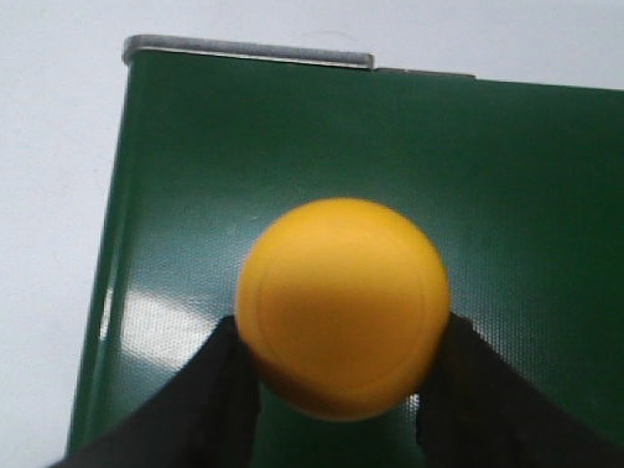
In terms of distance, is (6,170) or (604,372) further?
(6,170)

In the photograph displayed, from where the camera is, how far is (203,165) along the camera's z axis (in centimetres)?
19.8

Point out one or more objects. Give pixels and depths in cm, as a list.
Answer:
- green belt [537,222]: 19.3 cm
- yellow button [342,307]: 11.2 cm

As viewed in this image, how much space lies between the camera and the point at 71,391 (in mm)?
243

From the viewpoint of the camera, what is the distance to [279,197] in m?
0.195

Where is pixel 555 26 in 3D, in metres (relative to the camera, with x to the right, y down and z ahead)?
(0.111, -0.095, 0.274)

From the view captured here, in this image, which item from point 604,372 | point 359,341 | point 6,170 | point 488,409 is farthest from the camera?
point 6,170

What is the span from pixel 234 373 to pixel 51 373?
16.9cm

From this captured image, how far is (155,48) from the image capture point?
0.200 m

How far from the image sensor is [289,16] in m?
0.273

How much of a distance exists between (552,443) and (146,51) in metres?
0.173

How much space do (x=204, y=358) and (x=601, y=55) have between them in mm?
246

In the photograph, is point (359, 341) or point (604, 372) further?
point (604, 372)

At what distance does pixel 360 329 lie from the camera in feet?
0.363

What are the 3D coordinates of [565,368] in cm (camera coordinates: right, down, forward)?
(7.7, 4.1, 18.4)

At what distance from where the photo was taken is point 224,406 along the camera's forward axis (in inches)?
3.64

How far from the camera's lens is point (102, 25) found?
27.4cm

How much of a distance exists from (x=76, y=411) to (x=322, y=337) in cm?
11.0
